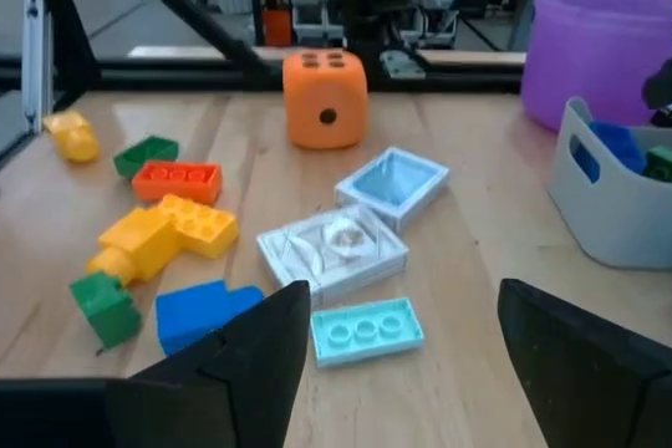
Prompt: If the gripper ignored the item closer to the image's top edge, which of the orange die located at (325,87) or the blue brick located at (368,330) would it pick?
Response: the blue brick

Prompt: If the picture stays fixed, which way must the frame move to put the grey bin located at (648,224) in the centre, left or right?
Response: right

